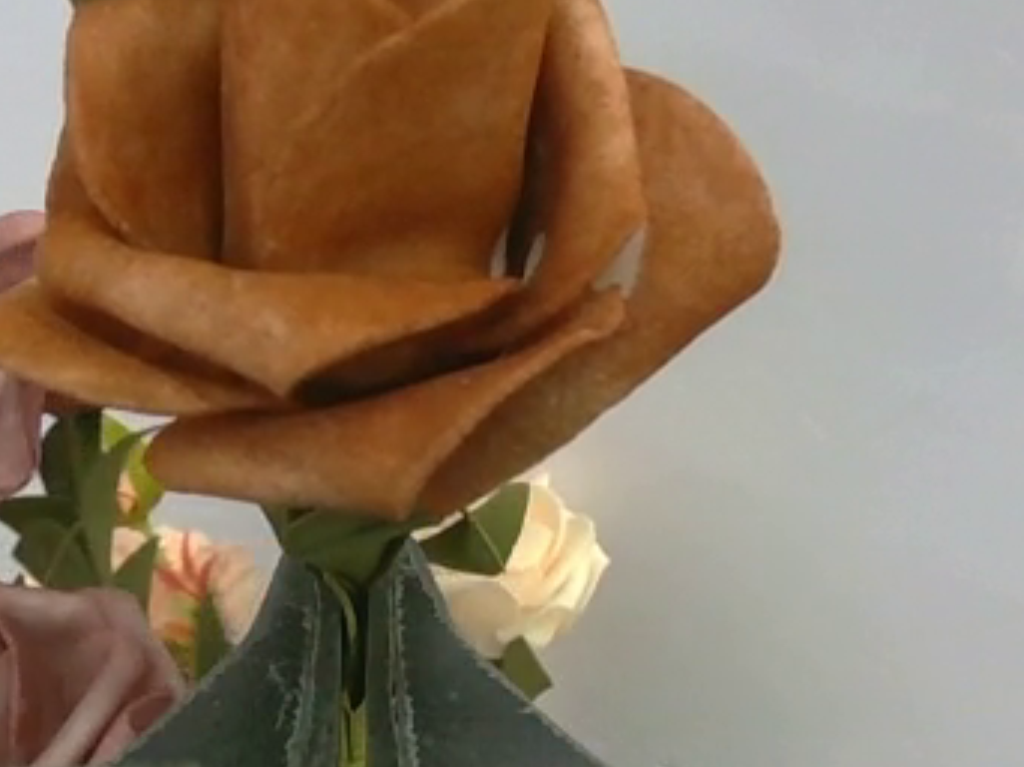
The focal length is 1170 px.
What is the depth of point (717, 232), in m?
0.10
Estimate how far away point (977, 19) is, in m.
0.25
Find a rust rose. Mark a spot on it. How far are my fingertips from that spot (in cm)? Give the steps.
Where the fingertips would meet: at (359, 568), depth ≈ 14.9 cm
Rust rose: at (384, 229), depth ≈ 9.6 cm
Forward = object depth − fingertip depth = 9.6 − 14.9 = -5.3 cm
Right of the fingertips ≈ 0.3 cm
Down from the fingertips ≈ -3.5 cm
Distance = √(forward² + right² + down²) = √((-5.3)² + 0.3² + (-3.5)²) = 6.4 cm
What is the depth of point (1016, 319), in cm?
26.1
